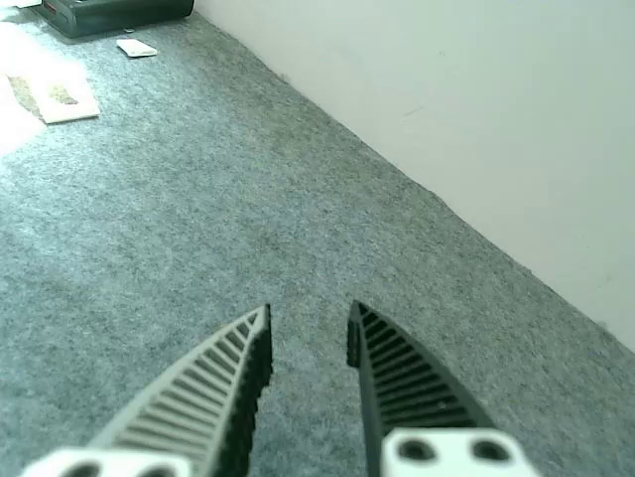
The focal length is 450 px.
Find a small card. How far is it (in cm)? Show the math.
Location: (135, 49)
Edge pixels: (120, 48), (153, 48)
Apparent span = 153 - 120 = 33 px
True span ≈ 2.8 cm
Distance from the camera = focal length × true span / apparent span = 450 × 2.8 / 33 = 38.2 cm
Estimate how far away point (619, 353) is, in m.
0.396
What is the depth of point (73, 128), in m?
0.296
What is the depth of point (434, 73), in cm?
39.0
